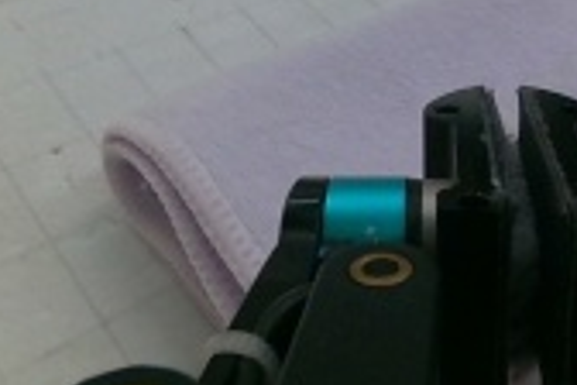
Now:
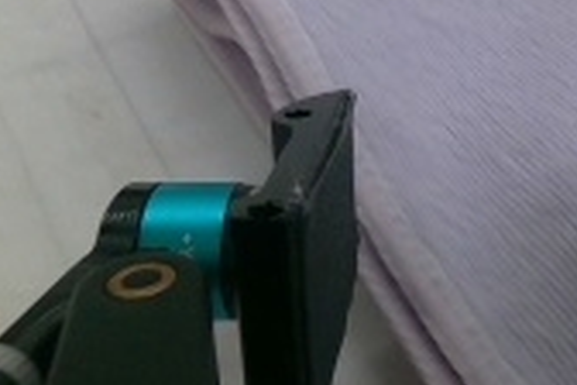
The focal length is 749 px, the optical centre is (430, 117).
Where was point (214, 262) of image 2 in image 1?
on the gripper
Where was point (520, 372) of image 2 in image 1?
out of view
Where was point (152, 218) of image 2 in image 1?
on the gripper
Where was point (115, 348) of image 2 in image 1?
on the gripper
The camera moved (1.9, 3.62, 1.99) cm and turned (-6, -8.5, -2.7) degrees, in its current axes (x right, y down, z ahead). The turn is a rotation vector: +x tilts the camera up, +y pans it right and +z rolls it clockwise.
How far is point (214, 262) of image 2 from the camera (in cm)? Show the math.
In image 1: it moves with the camera, so can't triangulate
Depth ~ 7.5 cm
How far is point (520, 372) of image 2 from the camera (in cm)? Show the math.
In image 1: out of view, so can't triangulate
Depth ~ 9.2 cm
